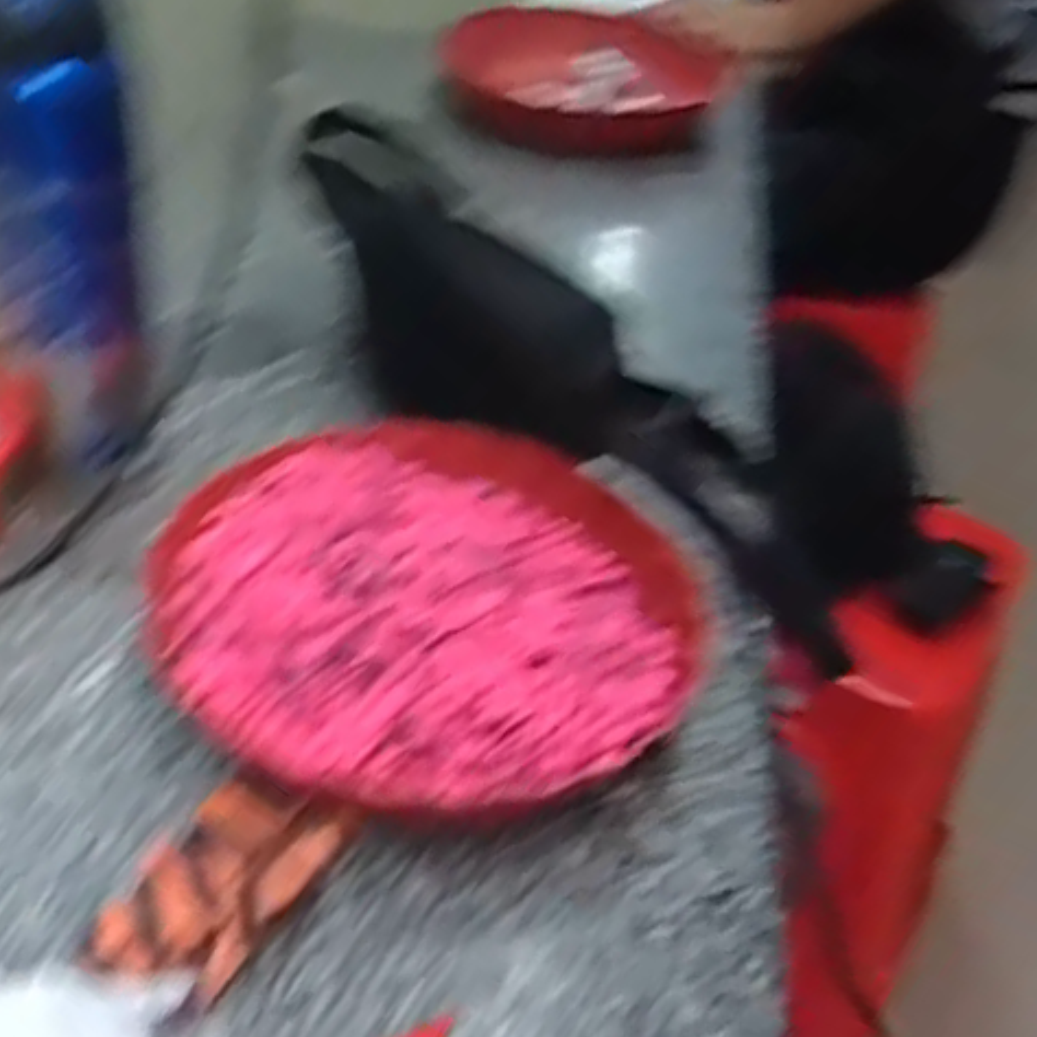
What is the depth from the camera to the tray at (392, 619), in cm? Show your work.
Edges: (144, 619), (705, 619)
True size across the line of sight: about 25.8 cm
Apparent size = 705 - 144 = 561 px
Focal length: about 1320 px
Distance from the camera = focal length * true size / apparent size = 1320 * 25.8 / 561 = 60.7 cm
